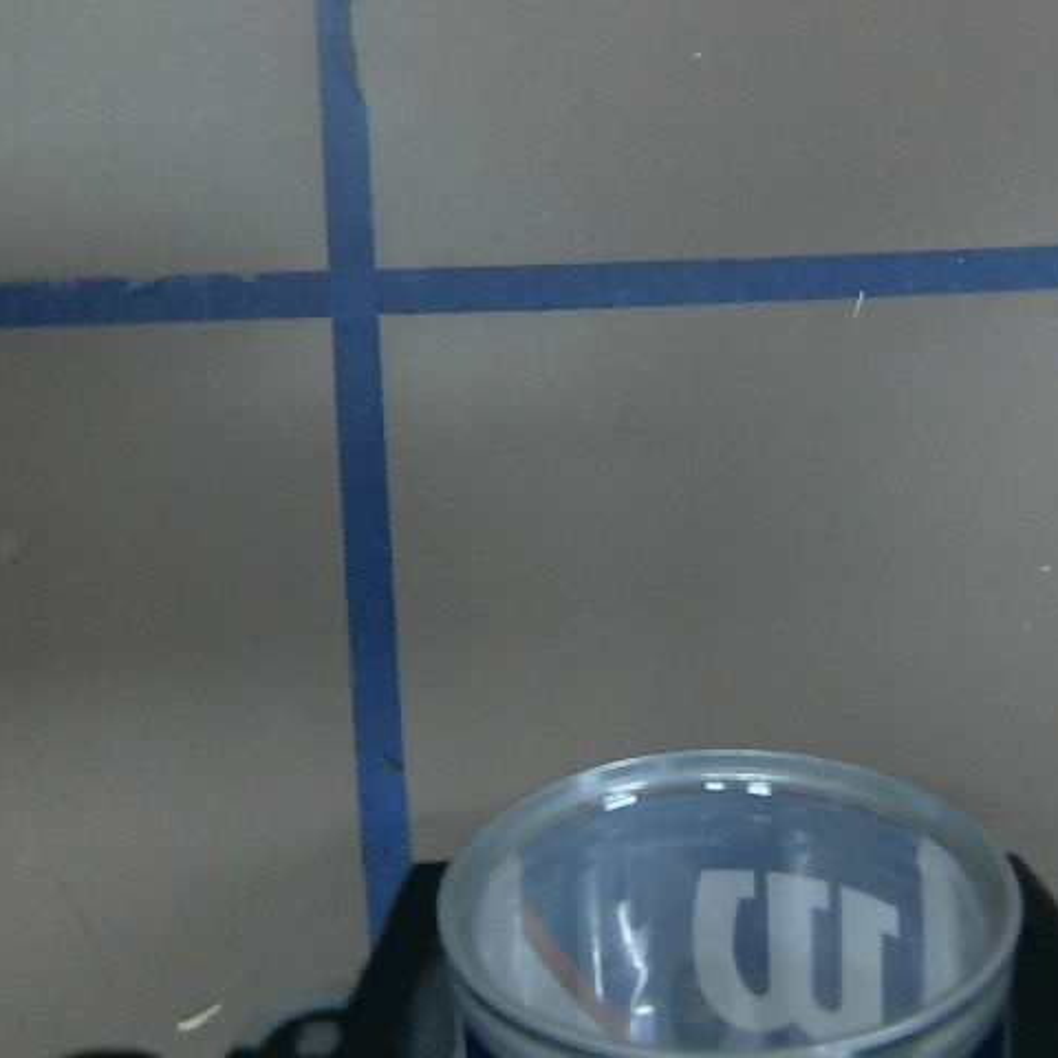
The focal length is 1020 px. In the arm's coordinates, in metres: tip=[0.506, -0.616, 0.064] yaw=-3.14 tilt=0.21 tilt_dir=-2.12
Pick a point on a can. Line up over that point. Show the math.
Can: pixel (697, 902)
Where the gripper would land: (664, 823)
Gap right in the picture ≈ 0.009 m
Gap up in the picture ≈ -0.021 m
Picture right, in the arm's axes = (cos(yaw), sin(yaw)) = (cos(-3.14), sin(-3.14)) = (-1.000, -0.002)
Picture up, in the arm's axes = (-sin(yaw), cos(yaw)) = (0.002, -1.000)
Move = gap right × picture right + gap up × picture up = 0.009 × (-1.000, -0.002) + (-0.021) × (0.002, -1.000) = (-0.009, 0.021) m
Target = tip + move = (0.506, -0.616) + (-0.009, 0.021) = (0.497, -0.595) m
Distance to move = √((-0.009)² + 0.021²) = 0.023 m
Lined up before moving (within 0.02 m)? 0.023 ≥ 0.02, so no
